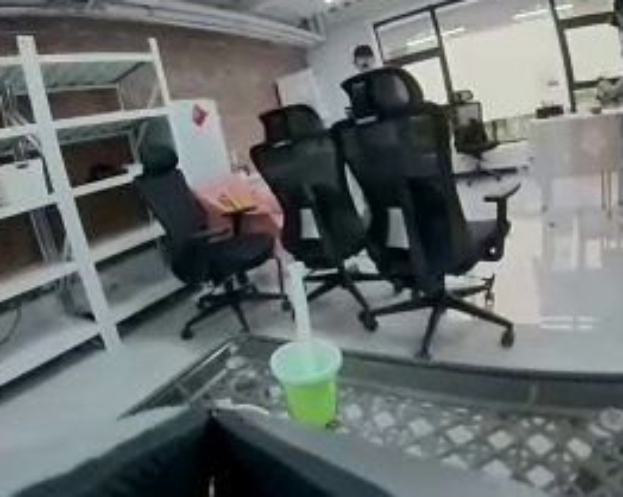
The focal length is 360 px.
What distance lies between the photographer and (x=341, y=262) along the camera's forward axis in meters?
1.866

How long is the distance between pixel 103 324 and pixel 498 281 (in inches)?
93.10

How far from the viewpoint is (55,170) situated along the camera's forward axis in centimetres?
166.6

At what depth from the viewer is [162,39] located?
120.50 inches

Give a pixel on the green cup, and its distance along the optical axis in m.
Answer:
(305, 381), 0.359 m

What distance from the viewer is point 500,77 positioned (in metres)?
4.371

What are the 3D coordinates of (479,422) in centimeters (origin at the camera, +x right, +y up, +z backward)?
(18.9, -18.7, -37.6)

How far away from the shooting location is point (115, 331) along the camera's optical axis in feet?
6.575

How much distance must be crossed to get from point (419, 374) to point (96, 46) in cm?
334.0

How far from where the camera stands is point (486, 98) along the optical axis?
4.570 metres

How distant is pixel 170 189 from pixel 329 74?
156.05 inches

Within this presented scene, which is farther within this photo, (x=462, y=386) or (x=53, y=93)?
(x=53, y=93)

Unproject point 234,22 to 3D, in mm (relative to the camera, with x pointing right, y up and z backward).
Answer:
(-758, 2544, -3548)

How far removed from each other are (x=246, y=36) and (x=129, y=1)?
83.68 inches

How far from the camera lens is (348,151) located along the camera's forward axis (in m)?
1.468

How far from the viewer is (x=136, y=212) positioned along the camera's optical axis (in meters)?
2.804

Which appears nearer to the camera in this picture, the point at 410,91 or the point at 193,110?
the point at 410,91

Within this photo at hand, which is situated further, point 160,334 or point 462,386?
point 160,334
